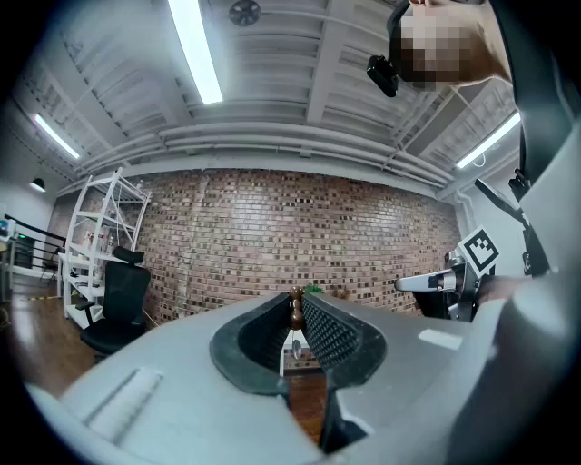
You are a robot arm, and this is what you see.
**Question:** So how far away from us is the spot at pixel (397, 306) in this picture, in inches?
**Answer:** 51.9 inches from the camera.

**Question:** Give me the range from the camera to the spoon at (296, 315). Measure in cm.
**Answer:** Roughly 9.5 centimetres.

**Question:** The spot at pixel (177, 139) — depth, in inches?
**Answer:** It's roughly 47.7 inches from the lens.

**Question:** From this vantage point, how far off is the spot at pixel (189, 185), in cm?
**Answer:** It's about 145.9 centimetres away.

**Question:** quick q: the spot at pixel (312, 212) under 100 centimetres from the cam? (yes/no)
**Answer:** no

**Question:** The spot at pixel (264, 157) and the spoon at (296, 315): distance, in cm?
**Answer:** Roughly 192.1 centimetres in a straight line.

